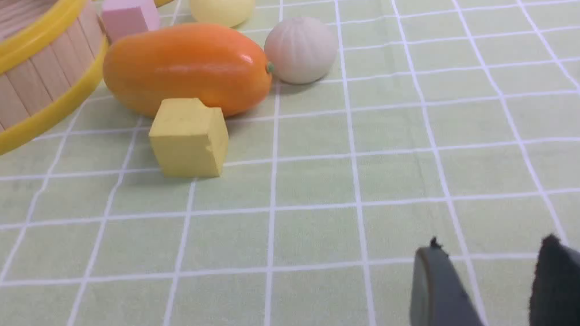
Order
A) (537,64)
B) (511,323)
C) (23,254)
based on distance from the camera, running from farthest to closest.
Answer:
(537,64) → (23,254) → (511,323)

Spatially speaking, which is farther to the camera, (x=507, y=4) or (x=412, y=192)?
(x=507, y=4)

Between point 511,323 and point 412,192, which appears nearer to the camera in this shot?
point 511,323

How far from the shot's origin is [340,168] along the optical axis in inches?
12.13

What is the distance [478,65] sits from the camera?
14.43 inches

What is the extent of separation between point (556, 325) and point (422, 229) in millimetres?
173

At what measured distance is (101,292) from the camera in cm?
26.3

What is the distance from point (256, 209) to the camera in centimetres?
29.1

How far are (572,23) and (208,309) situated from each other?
13.21 inches

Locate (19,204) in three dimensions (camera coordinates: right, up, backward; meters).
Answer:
(-0.163, -0.025, -0.314)

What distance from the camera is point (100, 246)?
284 mm

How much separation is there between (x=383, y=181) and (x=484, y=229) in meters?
0.060

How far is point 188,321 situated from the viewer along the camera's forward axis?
0.247 m

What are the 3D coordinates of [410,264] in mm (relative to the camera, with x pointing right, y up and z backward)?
(59, -50, -256)

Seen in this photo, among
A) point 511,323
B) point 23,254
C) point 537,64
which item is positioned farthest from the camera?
point 537,64

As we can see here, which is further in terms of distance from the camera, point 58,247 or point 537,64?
point 537,64

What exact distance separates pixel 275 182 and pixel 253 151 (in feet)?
0.106

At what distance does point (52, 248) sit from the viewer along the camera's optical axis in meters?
0.287

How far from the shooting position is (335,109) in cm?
34.8

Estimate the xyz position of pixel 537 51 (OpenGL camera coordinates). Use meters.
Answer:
(0.175, 0.079, -0.372)

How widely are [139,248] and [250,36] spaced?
0.216 meters

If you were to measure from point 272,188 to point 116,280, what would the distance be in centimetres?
9.7

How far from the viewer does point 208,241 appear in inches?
11.00
